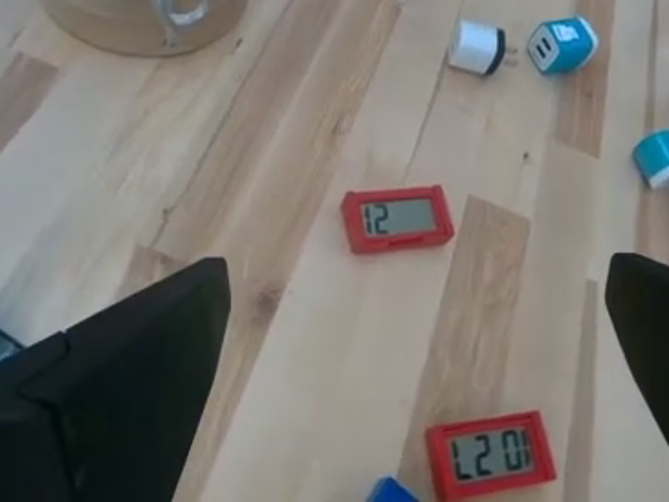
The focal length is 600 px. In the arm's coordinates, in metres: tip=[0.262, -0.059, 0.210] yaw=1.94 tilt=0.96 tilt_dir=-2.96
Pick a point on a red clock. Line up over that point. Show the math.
Red clock: pixel (488, 453)
Going straight down, the gripper lands at: (281, 462)
Gap right in the image ≈ 0.105 m
Gap up in the image ≈ 0.005 m
Image right, in the arm's axes = (cos(yaw), sin(yaw)) = (cos(1.94), sin(1.94)) = (-0.361, 0.933)
Image up, in the arm's axes = (-sin(yaw), cos(yaw)) = (-0.933, -0.361)
Move = gap right × image right + gap up × image up = 0.105 × (-0.361, 0.933) + 0.005 × (-0.933, -0.361) = (-0.043, 0.096) m
Target = tip + move = (0.262, -0.059) + (-0.043, 0.096) = (0.219, 0.037) m
Length of the move = √((-0.043)² + 0.096²) = 0.105 m
Lined up before moving (within 0.02 m)? 0.105 ≥ 0.02, so no
